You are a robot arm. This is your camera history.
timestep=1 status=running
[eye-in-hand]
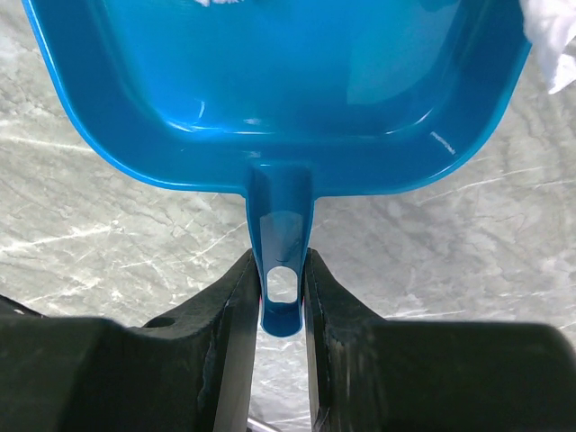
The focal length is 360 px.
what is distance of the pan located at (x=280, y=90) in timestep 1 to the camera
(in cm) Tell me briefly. It's roughly 11 cm from the lens.
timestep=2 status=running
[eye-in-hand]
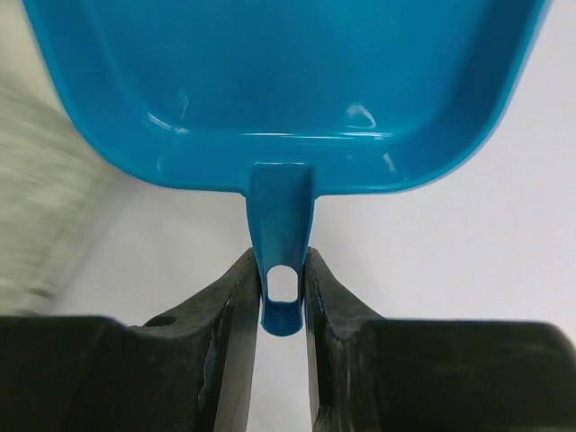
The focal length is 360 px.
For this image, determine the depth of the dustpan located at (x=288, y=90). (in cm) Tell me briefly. The camera is 11 cm from the dustpan located at (x=288, y=90).
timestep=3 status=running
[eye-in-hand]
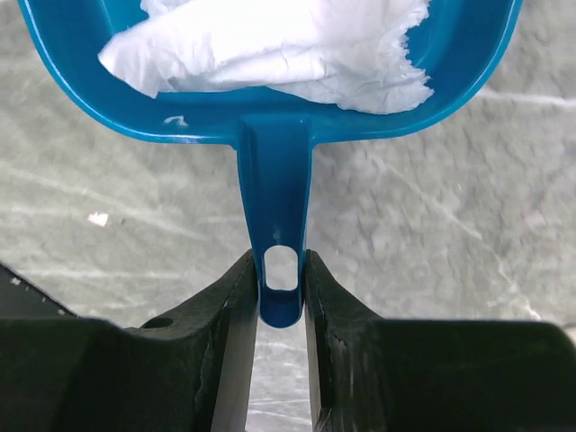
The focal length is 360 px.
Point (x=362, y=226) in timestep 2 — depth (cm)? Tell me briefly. Maybe 31 cm.
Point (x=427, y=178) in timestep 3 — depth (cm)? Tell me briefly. Roughly 17 cm.
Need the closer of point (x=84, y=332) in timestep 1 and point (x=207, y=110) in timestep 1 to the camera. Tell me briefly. Point (x=84, y=332) in timestep 1 is closest.
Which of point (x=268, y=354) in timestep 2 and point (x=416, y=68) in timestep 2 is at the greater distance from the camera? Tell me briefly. That's point (x=268, y=354) in timestep 2.
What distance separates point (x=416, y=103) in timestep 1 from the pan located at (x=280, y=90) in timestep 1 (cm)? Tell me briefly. Around 4 cm.
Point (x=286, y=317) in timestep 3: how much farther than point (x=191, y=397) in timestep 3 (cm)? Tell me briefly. 8 cm farther.
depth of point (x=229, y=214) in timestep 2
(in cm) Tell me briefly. Point (x=229, y=214) in timestep 2 sits about 38 cm away.
